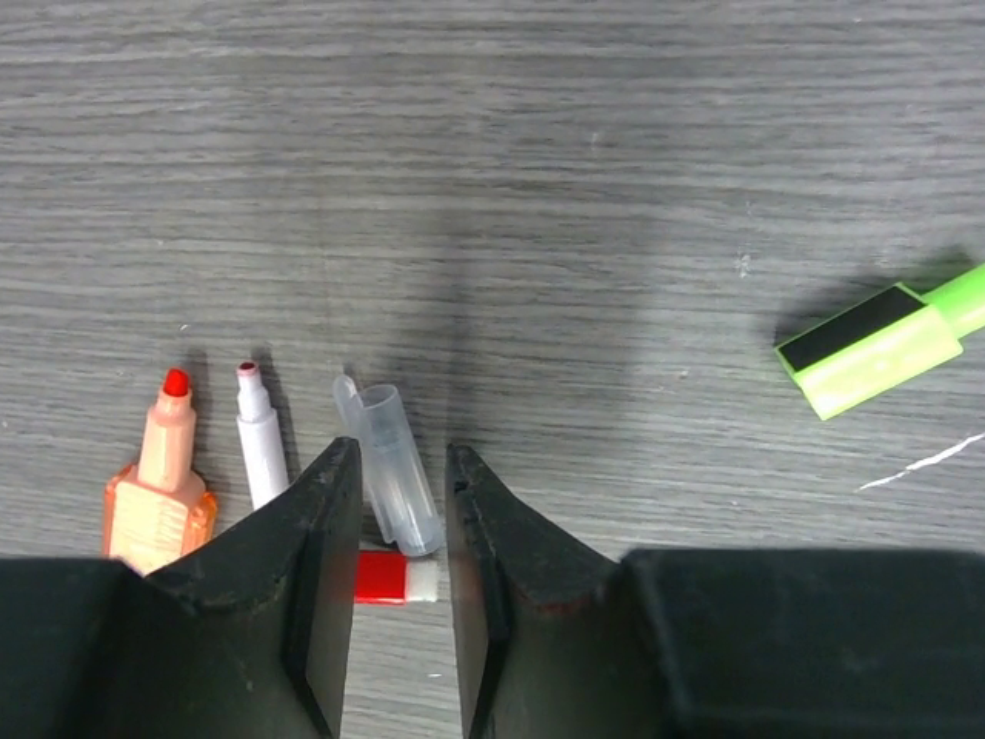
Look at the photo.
[request] distance left right from fingers to the bright green cap? Tell me briefly.
[reply] Estimate: 9.5 centimetres to the right.
